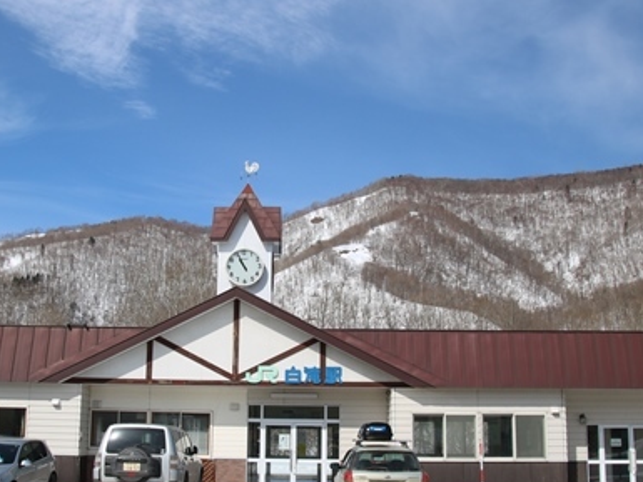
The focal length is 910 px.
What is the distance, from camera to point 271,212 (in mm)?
28224

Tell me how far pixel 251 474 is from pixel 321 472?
6.12 ft

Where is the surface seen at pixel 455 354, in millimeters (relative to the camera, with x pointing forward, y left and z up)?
(23946, -3496, -2987)

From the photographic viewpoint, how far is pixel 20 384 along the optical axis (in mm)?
23784

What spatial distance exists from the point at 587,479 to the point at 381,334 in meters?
6.79

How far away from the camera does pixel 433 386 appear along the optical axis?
2321cm

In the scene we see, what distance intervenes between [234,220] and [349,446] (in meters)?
7.74

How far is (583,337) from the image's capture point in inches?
953

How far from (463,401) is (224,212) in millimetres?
9457

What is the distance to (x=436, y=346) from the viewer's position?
2399cm

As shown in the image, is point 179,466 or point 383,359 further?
point 383,359

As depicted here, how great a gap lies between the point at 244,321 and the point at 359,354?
311cm

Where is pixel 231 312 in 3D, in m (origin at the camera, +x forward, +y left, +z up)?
(23.47, 2.35, -1.87)

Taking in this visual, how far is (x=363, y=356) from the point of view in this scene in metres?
22.9

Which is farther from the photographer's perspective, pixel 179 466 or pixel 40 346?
pixel 40 346

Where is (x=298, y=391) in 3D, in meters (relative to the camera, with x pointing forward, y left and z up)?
(23.89, 0.62, -3.98)

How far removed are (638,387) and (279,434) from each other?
9.45m

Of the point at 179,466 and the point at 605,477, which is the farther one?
the point at 605,477

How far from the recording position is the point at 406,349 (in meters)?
24.0

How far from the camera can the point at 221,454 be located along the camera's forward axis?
2379 centimetres

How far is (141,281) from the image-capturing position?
78.7 metres
